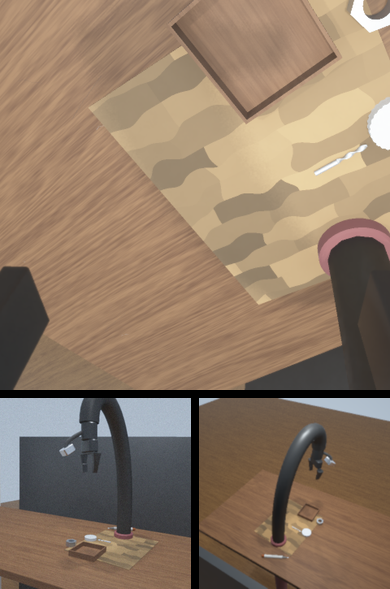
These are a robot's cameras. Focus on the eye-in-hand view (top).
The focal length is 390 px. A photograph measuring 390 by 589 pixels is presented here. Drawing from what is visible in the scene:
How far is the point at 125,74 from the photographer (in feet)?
1.270

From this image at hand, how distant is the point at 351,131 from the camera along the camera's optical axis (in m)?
0.380

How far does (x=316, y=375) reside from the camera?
835 millimetres

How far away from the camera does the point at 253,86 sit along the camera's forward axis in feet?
1.204

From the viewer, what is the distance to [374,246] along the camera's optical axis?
1.358 feet

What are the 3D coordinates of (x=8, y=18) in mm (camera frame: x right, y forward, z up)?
(-165, 374, 158)

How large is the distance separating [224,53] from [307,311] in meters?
0.375

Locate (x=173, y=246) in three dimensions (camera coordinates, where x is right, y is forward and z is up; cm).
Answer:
(-2.6, 50.8, -6.6)

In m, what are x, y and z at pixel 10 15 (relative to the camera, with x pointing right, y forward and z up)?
(-0.163, 0.372, 0.160)

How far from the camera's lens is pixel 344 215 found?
0.439 meters

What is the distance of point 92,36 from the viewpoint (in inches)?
14.62

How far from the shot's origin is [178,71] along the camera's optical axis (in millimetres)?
374

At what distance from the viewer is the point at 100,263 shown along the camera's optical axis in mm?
545
